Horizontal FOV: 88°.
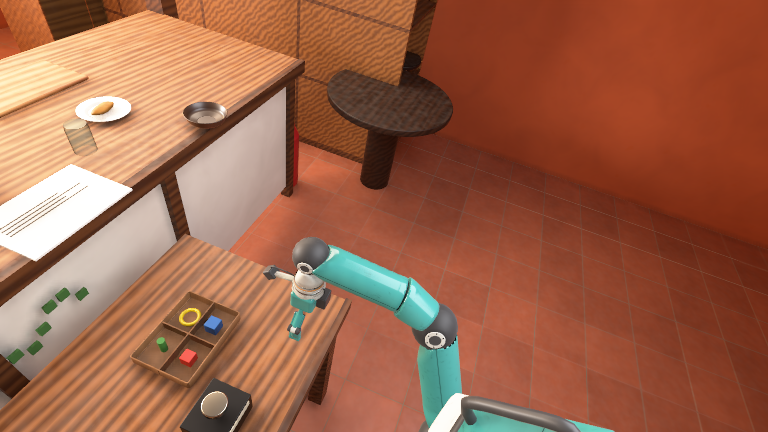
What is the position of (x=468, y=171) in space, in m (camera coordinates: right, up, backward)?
(0.782, 0.412, -3.666)

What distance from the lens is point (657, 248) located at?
335.3 centimetres

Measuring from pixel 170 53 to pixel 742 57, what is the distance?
376.3cm

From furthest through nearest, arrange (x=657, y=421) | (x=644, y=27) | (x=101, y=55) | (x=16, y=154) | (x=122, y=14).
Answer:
(x=122, y=14) → (x=644, y=27) → (x=657, y=421) → (x=101, y=55) → (x=16, y=154)

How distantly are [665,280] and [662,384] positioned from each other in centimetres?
97.6

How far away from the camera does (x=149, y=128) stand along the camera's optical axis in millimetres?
1664

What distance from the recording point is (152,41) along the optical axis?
2197mm

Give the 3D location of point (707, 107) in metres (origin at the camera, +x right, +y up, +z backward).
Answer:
(2.509, 0.841, -3.074)

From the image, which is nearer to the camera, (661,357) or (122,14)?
(661,357)

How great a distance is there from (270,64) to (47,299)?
1540 mm

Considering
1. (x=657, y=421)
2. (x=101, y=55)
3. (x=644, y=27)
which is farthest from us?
(x=644, y=27)

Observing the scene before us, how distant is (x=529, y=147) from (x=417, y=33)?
147.4 cm

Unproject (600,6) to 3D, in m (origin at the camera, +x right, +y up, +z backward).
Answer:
(1.583, 1.532, -2.898)

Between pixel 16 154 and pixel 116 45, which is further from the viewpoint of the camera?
pixel 116 45

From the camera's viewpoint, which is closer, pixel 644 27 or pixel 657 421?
pixel 657 421

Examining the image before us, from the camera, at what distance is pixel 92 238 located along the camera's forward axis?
142.4 cm

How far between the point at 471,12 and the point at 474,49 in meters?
0.291

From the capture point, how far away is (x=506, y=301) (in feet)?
8.780

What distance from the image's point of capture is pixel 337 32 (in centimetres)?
279.5

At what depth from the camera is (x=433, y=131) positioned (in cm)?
259.6

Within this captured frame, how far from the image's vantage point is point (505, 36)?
323.2cm

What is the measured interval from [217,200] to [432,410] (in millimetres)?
1694

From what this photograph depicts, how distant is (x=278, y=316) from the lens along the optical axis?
4.530 feet
